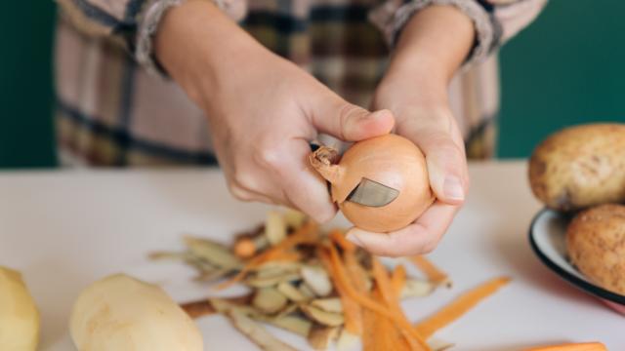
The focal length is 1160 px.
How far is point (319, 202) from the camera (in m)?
0.788
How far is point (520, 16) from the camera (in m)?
0.998
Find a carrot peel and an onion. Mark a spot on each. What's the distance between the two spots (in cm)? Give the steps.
Carrot peel: at (460, 306), depth: about 85.7 cm
Onion: at (383, 171), depth: about 71.6 cm
Offset in the image plane: about 12.0 cm
Depth offset = 85.7 - 71.6 = 14.1 cm
Distance = sqrt(offset in the image plane^2 + depth offset^2) = sqrt(12.0^2 + 14.1^2) = 18.5 cm
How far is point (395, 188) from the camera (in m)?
0.718
